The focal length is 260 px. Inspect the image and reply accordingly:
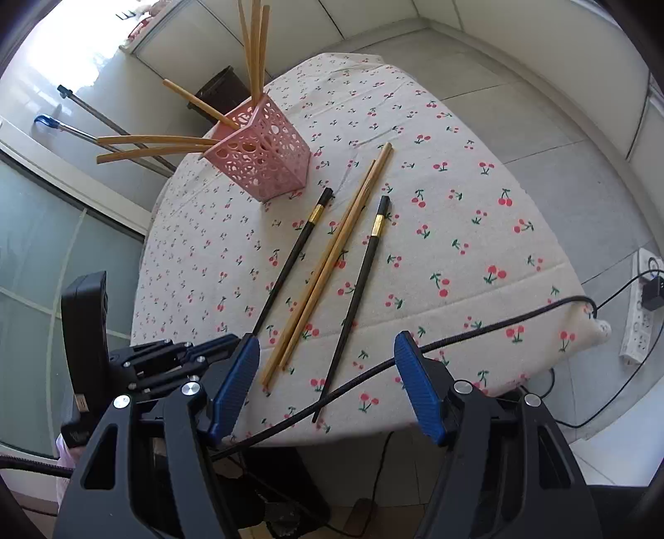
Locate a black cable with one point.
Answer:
(457,337)

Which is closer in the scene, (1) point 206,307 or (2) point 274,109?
(2) point 274,109

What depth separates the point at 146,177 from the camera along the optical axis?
65.8cm

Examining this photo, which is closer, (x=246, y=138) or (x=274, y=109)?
(x=246, y=138)

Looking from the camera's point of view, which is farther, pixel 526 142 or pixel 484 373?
pixel 526 142

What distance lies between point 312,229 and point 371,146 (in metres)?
0.114

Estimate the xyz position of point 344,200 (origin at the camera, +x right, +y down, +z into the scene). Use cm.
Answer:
(1.7, -7.2, 24.2)

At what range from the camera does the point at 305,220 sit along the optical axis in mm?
256

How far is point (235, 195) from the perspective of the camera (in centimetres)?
34.3

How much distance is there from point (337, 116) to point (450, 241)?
238 millimetres

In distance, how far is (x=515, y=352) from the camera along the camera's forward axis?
0.429ft

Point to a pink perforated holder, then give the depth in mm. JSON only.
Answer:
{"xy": [264, 160], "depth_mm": 234}

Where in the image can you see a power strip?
[641,311]

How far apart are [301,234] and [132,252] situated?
0.513 m

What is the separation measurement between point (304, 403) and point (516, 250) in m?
0.204

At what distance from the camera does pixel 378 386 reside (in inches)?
6.68

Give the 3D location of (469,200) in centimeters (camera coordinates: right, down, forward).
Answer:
(11.6, -6.1, 18.0)

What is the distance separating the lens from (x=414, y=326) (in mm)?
172

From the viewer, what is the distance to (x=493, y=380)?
0.132m

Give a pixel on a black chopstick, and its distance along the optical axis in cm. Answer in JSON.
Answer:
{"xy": [291, 261], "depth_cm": 24.3}

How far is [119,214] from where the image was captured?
17.89 inches
